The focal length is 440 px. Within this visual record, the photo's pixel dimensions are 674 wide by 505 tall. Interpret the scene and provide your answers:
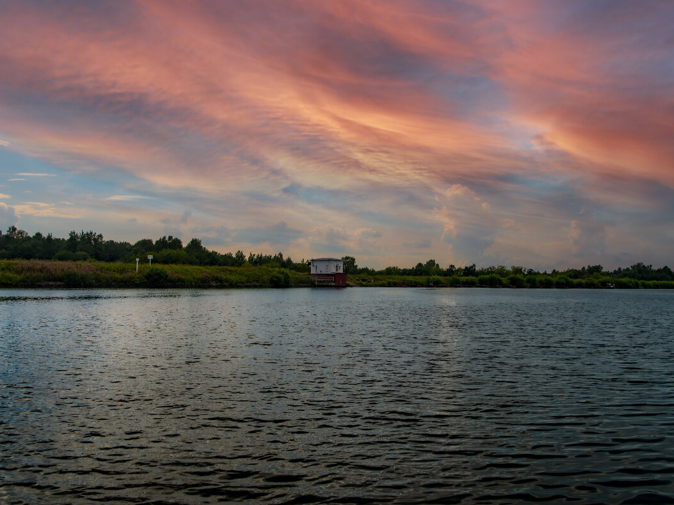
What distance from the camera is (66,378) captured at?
2394 centimetres

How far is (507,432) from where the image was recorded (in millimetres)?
16466

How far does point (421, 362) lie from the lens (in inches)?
1179

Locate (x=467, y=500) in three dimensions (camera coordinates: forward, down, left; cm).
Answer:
(1128, 633, -330)

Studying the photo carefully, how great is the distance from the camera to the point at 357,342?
38.6 meters

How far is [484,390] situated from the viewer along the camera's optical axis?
890 inches

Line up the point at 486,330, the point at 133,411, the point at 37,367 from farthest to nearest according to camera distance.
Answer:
the point at 486,330
the point at 37,367
the point at 133,411

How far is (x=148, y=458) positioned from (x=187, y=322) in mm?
41004

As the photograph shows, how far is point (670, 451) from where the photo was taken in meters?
14.8

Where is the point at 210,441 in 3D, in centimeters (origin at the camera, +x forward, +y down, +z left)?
(1529, 651, 436)

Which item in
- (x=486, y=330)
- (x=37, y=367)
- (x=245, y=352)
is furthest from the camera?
(x=486, y=330)

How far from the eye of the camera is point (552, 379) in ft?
82.3

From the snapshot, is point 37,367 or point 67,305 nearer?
point 37,367

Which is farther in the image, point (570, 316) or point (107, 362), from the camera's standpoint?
point (570, 316)

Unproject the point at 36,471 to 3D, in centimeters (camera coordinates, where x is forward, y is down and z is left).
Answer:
(1283, 632, 866)

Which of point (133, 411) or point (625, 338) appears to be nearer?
point (133, 411)

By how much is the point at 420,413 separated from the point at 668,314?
78679 mm

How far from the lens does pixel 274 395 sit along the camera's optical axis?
69.7 ft

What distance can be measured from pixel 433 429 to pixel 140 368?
18493mm

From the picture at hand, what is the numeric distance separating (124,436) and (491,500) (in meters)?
12.2

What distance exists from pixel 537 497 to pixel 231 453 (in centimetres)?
897

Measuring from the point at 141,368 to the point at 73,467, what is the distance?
47.0 feet

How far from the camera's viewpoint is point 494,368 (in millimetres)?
27929
